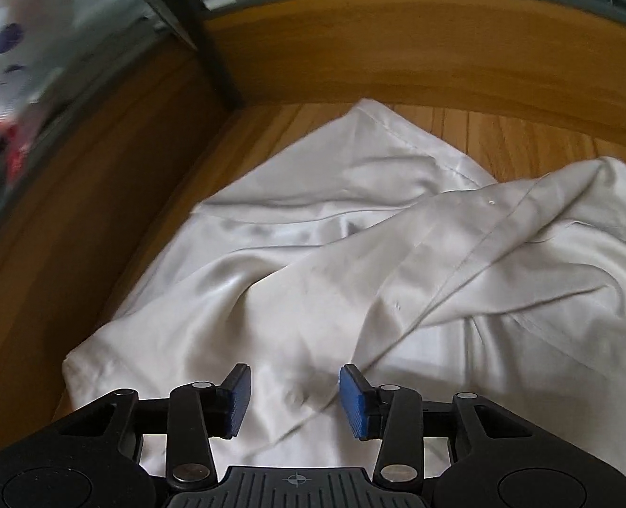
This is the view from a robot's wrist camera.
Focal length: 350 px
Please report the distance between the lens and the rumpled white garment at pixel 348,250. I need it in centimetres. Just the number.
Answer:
19.5
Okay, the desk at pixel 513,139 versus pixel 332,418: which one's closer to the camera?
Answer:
pixel 332,418
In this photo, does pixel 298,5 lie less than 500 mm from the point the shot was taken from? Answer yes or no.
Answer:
Yes
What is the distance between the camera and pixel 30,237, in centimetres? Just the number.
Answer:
20.7
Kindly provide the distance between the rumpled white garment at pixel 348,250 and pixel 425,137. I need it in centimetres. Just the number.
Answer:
13.3
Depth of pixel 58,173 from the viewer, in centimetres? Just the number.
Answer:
22.2
